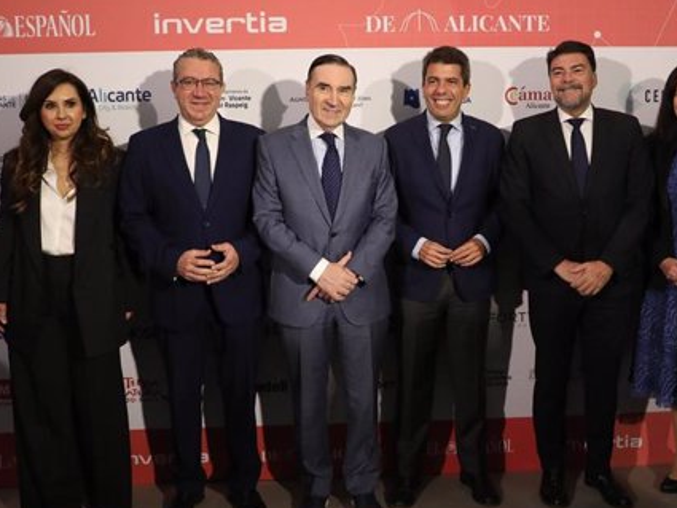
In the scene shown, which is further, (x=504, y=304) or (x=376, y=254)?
(x=504, y=304)

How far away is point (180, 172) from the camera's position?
120 inches

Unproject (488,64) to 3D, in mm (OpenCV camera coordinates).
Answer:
(694, -878, 3502)

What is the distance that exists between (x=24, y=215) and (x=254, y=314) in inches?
37.9

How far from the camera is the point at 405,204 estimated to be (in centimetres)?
316

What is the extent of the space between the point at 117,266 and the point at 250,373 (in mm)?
686

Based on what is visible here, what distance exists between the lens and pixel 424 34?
3.50 meters

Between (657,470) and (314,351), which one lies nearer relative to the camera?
(314,351)

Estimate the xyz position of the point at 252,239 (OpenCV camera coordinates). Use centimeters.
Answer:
(-34, -6, 310)

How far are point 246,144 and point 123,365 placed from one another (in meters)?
1.33

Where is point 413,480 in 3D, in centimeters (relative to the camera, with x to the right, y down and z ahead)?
(33, 99, 337)

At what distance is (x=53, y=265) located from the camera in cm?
308

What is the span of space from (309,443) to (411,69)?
5.66ft

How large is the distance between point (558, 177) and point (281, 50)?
1.39 meters

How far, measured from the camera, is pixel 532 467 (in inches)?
146

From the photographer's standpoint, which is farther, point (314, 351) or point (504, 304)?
point (504, 304)

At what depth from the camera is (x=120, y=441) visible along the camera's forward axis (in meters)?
3.28

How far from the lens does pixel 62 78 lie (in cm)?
303

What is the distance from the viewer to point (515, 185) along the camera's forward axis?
3075 mm

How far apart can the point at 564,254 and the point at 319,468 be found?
4.37ft

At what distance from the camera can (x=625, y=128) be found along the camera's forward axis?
3.04 meters
